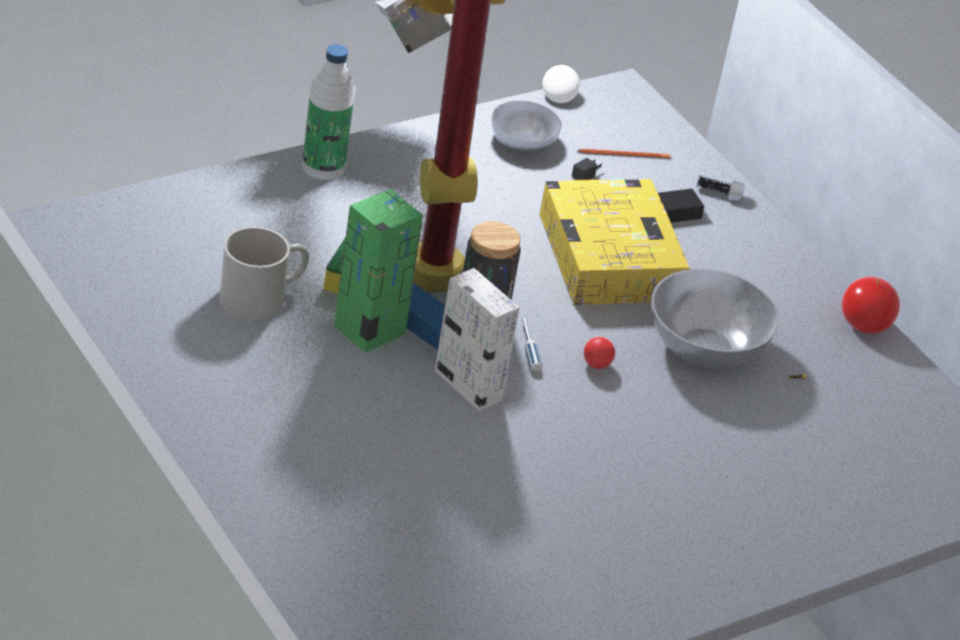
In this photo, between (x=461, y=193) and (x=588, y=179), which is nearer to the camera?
(x=461, y=193)

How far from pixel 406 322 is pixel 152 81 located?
6.537ft

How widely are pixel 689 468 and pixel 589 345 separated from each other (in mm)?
228

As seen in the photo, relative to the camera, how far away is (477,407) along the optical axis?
10.718 ft

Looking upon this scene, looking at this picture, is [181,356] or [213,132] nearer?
[181,356]

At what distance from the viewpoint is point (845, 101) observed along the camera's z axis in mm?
3825

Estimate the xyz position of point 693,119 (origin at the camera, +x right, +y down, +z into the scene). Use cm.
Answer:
(45.5, -42.7, 535.6)

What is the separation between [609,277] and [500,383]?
0.276 m

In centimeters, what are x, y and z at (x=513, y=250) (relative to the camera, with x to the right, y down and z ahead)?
(4.4, -9.2, 331.6)

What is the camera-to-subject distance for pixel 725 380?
3385mm

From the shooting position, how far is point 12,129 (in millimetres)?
4999

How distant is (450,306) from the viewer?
3.238 meters

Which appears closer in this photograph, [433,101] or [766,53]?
[766,53]

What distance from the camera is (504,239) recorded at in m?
3.325

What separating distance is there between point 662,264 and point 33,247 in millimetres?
858

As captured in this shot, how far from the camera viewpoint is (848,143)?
384.3 centimetres

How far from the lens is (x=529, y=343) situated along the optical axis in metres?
3.364

